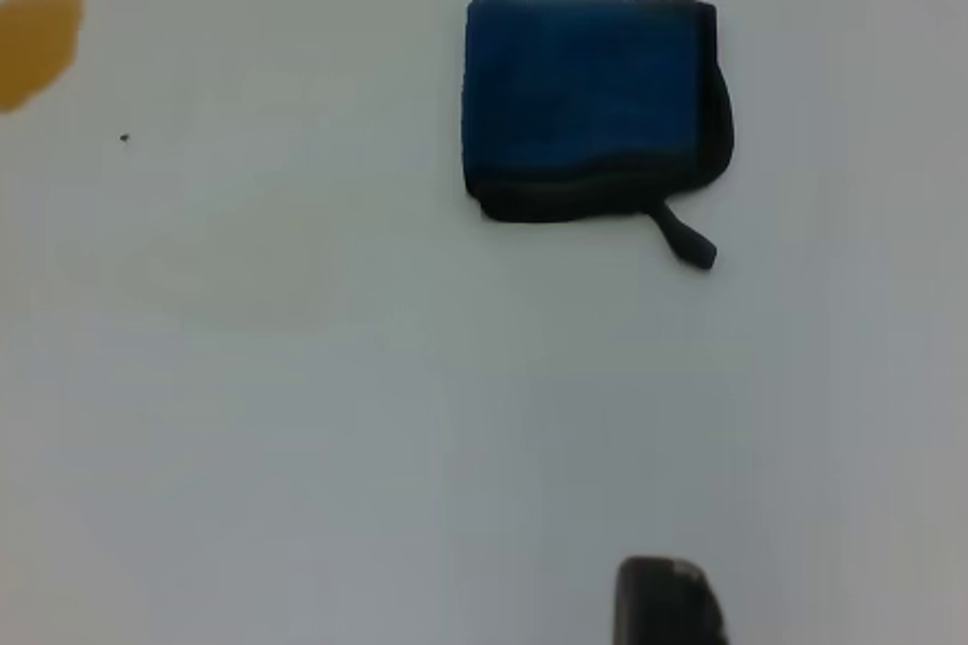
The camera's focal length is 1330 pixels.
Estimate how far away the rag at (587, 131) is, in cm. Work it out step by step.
Physical size ~ 11.8 cm
Edge pixels: (461, 128), (732, 135)
Apparent size = sqrt((732 - 461)**2 + (135 - 128)**2) = 271 px
Distance from the camera = focal length * physical size / apparent size = 1330 * 11.8 / 271 = 57.9 cm
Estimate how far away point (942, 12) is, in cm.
62.2
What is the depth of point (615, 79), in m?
0.58
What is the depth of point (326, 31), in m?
0.62
